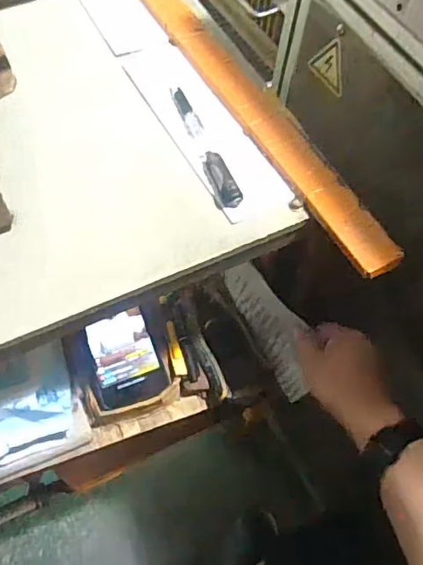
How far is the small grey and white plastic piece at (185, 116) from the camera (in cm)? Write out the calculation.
Opposite edges: (173, 88), (200, 138)
Real size ≈ 5.0 cm
Apparent size = sqrt((200 - 173)^2 + (138 - 88)^2) = 57 px
Focal length ≈ 520 px
Depth = focal length * real size / apparent size = 520 * 5.0 / 57 = 45.6 cm
